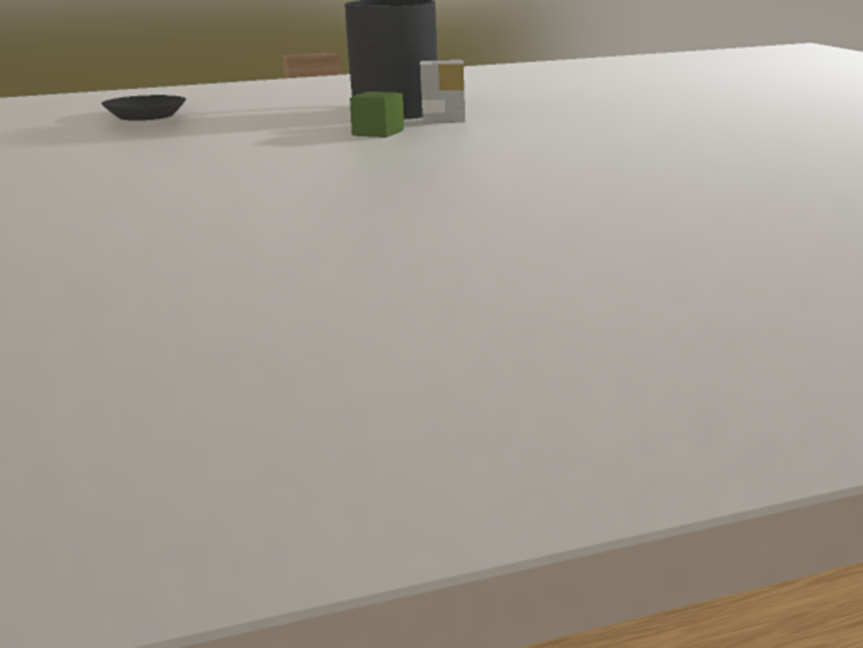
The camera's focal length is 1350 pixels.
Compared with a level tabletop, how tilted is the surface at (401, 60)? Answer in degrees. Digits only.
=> 89
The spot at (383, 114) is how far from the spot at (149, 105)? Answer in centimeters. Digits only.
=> 27
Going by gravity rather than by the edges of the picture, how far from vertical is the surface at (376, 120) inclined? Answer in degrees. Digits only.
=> 0
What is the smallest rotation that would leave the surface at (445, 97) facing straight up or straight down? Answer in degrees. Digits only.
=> 90
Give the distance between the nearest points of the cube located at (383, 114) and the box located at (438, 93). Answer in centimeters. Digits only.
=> 4
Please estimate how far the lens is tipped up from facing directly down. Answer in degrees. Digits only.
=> 72
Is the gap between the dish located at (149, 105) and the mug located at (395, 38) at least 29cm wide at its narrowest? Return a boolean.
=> False
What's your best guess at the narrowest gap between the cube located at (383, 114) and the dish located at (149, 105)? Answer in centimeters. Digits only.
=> 19
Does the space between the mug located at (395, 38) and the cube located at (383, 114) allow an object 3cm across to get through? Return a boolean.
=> True
